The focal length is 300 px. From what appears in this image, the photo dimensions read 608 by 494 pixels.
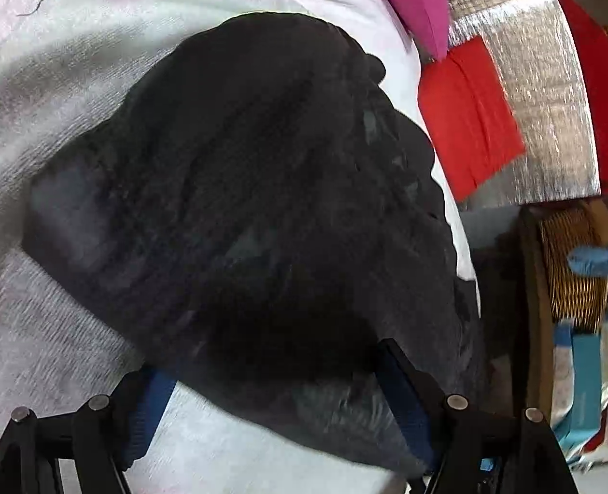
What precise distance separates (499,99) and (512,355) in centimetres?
92.3

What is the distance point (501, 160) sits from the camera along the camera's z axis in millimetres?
863

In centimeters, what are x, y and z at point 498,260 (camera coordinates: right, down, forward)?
(93.9, 4.7, 120.1)

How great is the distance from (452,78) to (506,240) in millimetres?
809

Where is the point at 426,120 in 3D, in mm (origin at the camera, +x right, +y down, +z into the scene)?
(344, -350, 720)

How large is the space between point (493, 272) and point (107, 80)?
1.487 meters

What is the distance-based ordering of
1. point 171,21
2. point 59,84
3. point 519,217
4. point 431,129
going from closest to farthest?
point 59,84 → point 171,21 → point 431,129 → point 519,217

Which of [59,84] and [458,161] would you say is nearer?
[59,84]

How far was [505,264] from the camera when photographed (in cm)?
114.4

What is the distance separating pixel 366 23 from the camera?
1.360 ft

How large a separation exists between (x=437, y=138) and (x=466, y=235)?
0.690 m

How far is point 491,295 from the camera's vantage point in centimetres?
113.6

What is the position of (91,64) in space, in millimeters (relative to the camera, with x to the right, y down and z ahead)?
(-118, -110, 115)

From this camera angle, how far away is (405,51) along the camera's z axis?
0.487m

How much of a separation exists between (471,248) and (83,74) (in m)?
1.524

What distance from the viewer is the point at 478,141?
2.643 feet

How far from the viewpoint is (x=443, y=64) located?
2.420 ft

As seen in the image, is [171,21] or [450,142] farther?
[450,142]

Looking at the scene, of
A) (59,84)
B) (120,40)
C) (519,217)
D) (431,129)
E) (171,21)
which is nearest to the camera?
(59,84)

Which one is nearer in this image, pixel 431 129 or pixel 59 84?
pixel 59 84

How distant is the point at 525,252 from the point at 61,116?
1.238 metres

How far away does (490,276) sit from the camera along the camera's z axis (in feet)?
3.933

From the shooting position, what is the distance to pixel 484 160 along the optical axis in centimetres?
84.1
